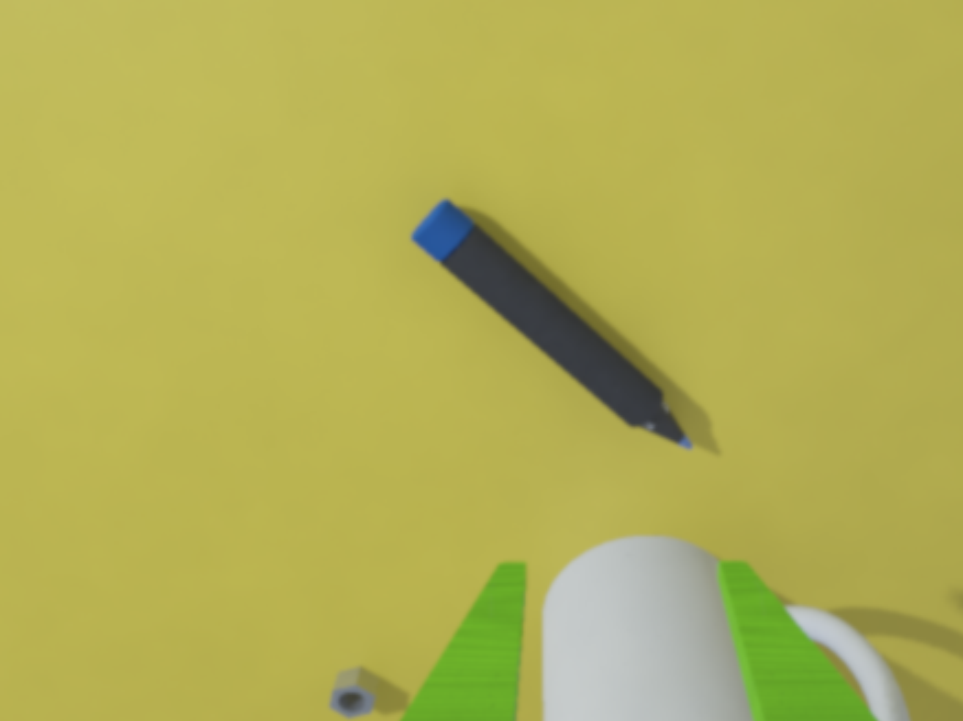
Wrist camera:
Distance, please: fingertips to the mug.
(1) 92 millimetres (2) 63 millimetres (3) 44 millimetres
1
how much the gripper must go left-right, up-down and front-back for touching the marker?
17 millimetres to the left, 13 millimetres up, 88 millimetres forward
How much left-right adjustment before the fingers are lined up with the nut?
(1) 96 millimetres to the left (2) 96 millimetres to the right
1
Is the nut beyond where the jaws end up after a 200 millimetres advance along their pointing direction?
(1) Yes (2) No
2
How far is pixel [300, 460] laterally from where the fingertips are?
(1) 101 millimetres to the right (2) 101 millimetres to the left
2
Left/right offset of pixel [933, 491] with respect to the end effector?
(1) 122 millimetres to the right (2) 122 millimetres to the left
1
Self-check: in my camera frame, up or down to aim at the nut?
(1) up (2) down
2
